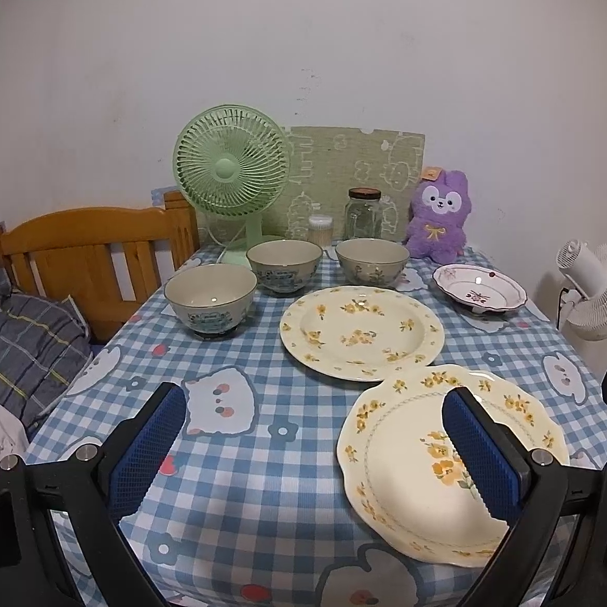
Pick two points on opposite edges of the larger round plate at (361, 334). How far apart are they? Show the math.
Physical size ~ 20.3 cm
Opposite edges: (279, 326), (444, 341)
Apparent size = sqrt((444 - 279)**2 + (341 - 326)**2) = 166 px
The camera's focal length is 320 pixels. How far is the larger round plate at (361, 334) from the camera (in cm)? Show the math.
Depth = focal length * physical size / apparent size = 320 * 20.3 / 166 = 39.1 cm
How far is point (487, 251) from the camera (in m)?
0.772
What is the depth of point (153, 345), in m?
0.400
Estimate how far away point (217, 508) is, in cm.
20.9
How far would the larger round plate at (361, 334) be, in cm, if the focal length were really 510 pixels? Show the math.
Depth = focal length * physical size / apparent size = 510 * 20.3 / 166 = 62.4 cm
